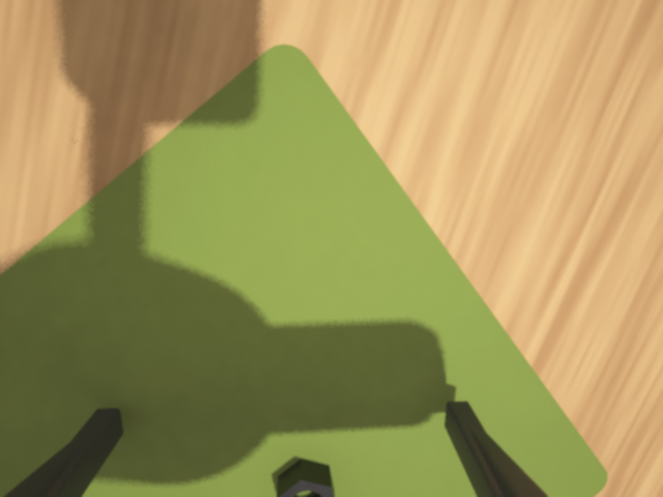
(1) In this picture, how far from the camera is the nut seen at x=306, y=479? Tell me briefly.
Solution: From the lens, the nut seen at x=306, y=479 is about 135 millimeters away.
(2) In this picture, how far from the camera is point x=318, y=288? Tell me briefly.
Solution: From the lens, point x=318, y=288 is about 130 millimeters away.
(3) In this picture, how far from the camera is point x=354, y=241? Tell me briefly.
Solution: From the lens, point x=354, y=241 is about 127 millimeters away.
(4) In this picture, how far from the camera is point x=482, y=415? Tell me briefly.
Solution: From the lens, point x=482, y=415 is about 147 millimeters away.
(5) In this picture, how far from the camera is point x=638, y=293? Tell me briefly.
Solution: From the lens, point x=638, y=293 is about 141 millimeters away.
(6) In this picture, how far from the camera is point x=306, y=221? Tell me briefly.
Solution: From the lens, point x=306, y=221 is about 124 millimeters away.
